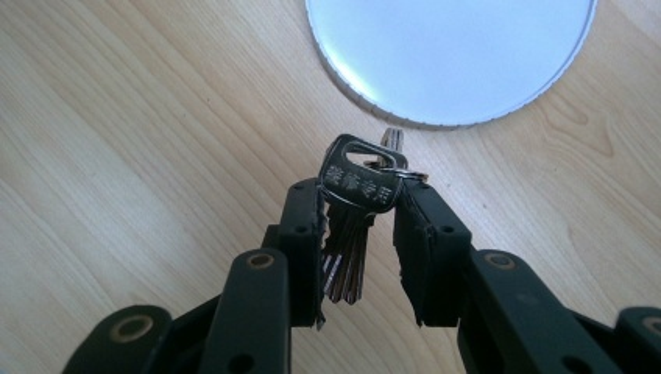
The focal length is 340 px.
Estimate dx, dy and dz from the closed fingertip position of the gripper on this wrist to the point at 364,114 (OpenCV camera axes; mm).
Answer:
(12, -51, 99)

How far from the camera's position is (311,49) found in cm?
21.2

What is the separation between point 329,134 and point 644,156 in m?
0.19

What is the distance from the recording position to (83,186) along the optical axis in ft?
0.72

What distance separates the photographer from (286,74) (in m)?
0.21

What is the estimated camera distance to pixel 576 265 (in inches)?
8.16

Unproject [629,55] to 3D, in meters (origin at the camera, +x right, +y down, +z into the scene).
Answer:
(0.183, -0.080, 0.206)

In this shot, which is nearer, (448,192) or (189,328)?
(189,328)

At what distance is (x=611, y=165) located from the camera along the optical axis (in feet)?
0.68

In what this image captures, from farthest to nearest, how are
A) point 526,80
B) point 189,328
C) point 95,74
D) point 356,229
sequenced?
point 95,74 → point 526,80 → point 356,229 → point 189,328

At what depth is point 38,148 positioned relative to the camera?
8.64 inches

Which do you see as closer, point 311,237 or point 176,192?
point 311,237

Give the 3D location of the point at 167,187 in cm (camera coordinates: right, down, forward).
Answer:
(-10.4, 0.1, 21.6)

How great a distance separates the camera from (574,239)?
207mm

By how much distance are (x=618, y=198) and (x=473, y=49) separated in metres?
0.13

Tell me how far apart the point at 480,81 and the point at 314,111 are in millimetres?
101

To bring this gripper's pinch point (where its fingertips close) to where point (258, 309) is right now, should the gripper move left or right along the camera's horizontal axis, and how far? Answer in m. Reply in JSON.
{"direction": "left", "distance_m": 0.021}

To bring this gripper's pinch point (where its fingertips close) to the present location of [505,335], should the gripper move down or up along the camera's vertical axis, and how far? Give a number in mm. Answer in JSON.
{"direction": "down", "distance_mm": 18}

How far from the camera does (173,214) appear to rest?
0.22 m

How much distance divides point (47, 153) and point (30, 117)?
2.6cm

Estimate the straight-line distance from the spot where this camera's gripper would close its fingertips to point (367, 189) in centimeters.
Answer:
1.9

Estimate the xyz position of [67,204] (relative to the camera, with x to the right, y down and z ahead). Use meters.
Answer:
(-0.171, 0.012, 0.219)

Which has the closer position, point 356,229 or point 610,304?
point 356,229

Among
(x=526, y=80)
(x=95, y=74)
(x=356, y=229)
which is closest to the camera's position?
(x=356, y=229)

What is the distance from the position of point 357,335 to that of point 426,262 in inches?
6.17

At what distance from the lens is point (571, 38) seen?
19.6 centimetres

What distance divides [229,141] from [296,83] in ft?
0.18
